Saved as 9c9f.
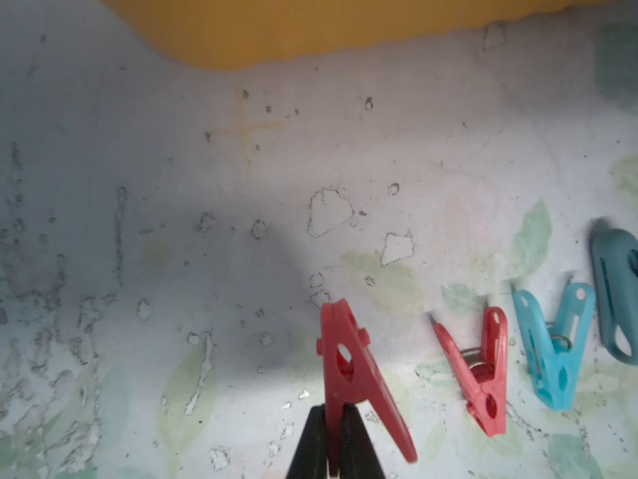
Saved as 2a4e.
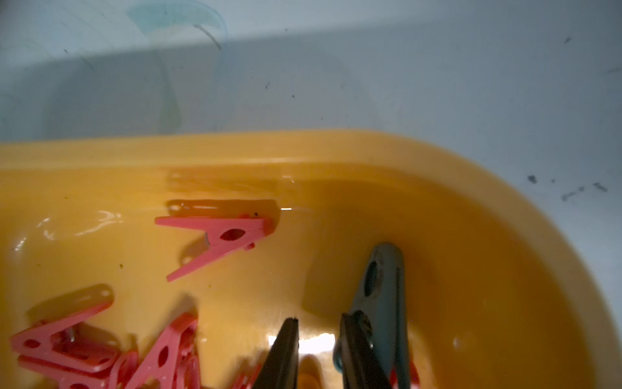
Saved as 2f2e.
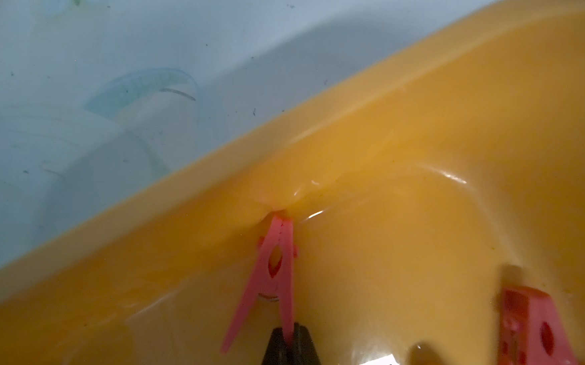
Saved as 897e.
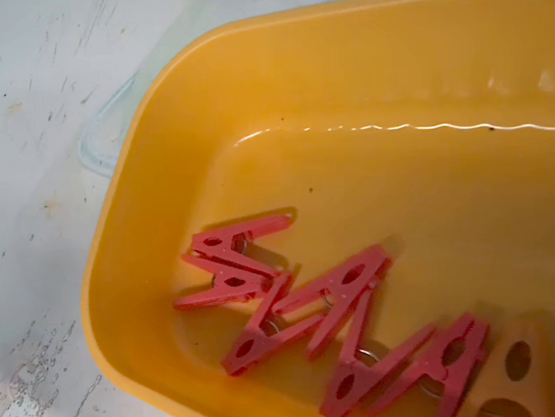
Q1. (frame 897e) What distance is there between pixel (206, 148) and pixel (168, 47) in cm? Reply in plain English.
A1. Just about 11.6 centimetres.

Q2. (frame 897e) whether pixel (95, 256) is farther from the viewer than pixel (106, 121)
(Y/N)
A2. N

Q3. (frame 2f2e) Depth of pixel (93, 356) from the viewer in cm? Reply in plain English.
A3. Approximately 9.2 centimetres.

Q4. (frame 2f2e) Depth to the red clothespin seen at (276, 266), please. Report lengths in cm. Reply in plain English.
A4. The depth is 9.3 centimetres.

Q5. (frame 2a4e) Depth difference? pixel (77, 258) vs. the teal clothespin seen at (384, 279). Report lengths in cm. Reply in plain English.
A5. Pixel (77, 258) sits 2.6 centimetres further back.

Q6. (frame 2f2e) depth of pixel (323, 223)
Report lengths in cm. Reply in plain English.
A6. 9.7 centimetres.

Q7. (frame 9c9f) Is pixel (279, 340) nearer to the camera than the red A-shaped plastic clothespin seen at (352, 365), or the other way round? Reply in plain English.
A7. The red A-shaped plastic clothespin seen at (352, 365) is nearer.

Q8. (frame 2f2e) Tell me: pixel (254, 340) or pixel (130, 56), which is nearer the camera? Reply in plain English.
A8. Pixel (254, 340) is in front.

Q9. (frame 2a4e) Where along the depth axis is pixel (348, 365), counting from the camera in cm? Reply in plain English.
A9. It's roughly 7.1 centimetres from the lens.

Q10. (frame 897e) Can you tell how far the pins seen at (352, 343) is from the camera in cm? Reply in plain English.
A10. Looks like 20.8 centimetres.

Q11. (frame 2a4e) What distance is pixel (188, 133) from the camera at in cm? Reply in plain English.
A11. 11.8 centimetres, roughly.

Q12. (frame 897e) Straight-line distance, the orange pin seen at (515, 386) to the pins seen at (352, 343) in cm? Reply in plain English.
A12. Estimated: 5.7 centimetres.

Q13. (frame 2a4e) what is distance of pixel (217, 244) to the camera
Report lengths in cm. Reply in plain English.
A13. Maybe 10.7 centimetres.

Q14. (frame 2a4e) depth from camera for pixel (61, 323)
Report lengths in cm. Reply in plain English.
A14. Close to 11.3 centimetres.

